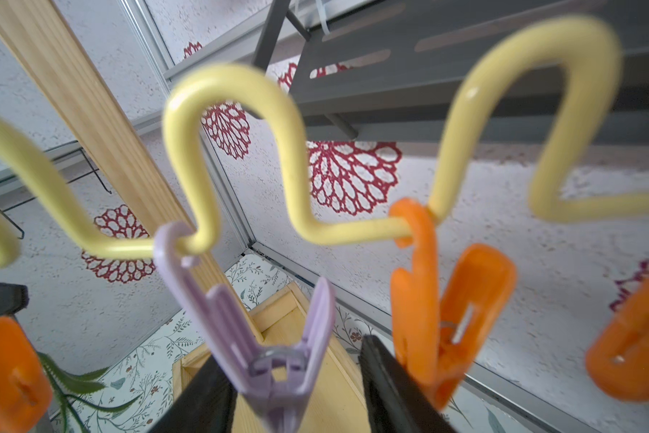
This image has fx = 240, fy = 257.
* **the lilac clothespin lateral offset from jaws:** 16 millimetres left.
